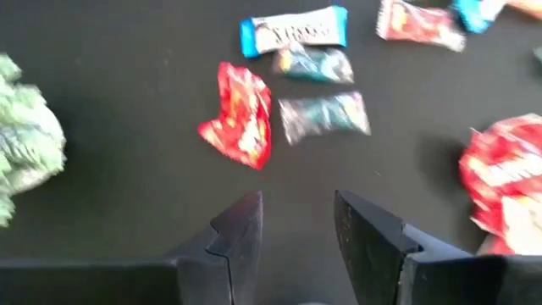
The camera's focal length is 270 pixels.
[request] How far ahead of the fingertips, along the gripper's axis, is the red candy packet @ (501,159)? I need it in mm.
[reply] 111
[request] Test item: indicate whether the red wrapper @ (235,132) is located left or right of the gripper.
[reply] left
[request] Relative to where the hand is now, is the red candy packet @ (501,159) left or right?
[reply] right
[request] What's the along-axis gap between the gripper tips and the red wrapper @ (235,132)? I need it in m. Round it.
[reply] 0.14
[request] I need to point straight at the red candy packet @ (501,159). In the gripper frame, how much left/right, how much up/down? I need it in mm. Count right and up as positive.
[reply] 175, -28
